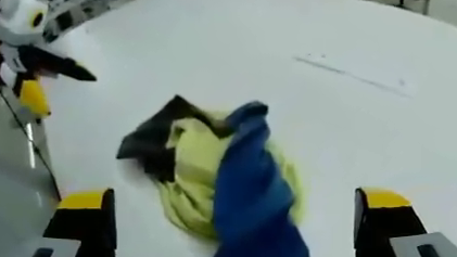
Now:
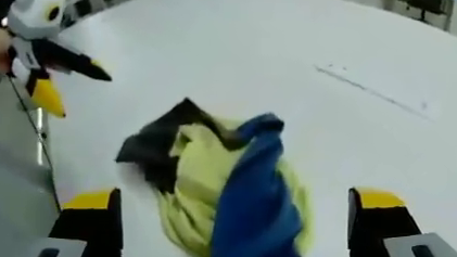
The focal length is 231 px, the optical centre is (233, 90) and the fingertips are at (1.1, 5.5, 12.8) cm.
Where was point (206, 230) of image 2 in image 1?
[207, 209]
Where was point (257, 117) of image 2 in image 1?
[243, 106]
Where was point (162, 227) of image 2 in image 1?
[165, 213]
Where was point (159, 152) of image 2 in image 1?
[156, 145]
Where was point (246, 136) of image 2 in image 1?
[234, 123]
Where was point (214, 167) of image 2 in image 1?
[209, 152]
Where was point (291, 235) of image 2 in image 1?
[285, 207]
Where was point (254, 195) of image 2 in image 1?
[246, 174]
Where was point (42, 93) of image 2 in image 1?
[29, 94]
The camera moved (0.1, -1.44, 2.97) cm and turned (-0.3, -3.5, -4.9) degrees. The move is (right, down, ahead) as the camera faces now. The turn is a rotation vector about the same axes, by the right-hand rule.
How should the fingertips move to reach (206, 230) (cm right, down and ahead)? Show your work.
In image 1: (207, 209)
Lens distortion: too large to triangulate
Estimated depth ≈ 19.8 cm
Right of the camera ≈ -2.7 cm
Down from the camera ≈ 14.0 cm
From the fingertips = (right, down, depth) - fingertips = (-2.7, 14.0, 19.8) - (1.1, 5.5, 12.8) = (-3.8, 8.5, 7.0) cm
Between the fingers? no
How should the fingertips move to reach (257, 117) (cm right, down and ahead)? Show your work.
In image 1: (243, 106)
Lens distortion: small
Corrected for the turn = (243, 106) rotated by (0.3, 3.5, 4.9) degrees = (256, 106)
Parallax in y = 106 - 117 = -11 px
Pixels from centre = 106 - 90 = 16 px
Depth = (focal length × move down - pixels from centre × move ahead) / parallax = (231 × (-1.44) - 16 × 2.97) / (-11) = (-332.64 - 47.52) / (-11) = -380.16 / (-11) = 34.6 cm
Right of the camera = (x - centre x) × depth / focal length = (257 - 233) × 34.6 / 231 = 3.6 cm
Down from the camera = (y - centre y) × depth / focal length = (117 - 90) × 34.6 / 231 = 4.0 cm
From the fingertips = (right, down, depth) - fingertips = (3.6, 4.0, 34.6) - (1.1, 5.5, 12.8) = (2.5, -1.5, 21.8) cm
Between the fingers? no
